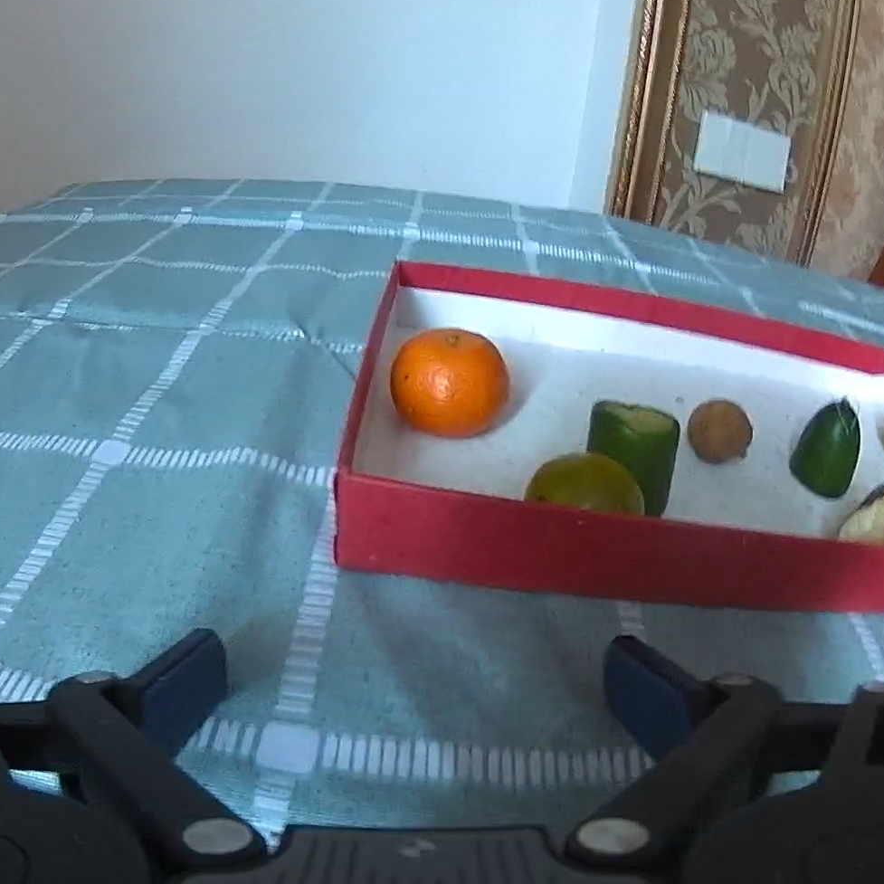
Which has fewer pixel columns between it and the image's left edge: the large orange near 451,383 or the white grid? Answer in JSON.
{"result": "the white grid"}

If this photo were flipped top-to-bottom, on which side of centre would the white grid be: left or right? Answer in JSON.
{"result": "left"}

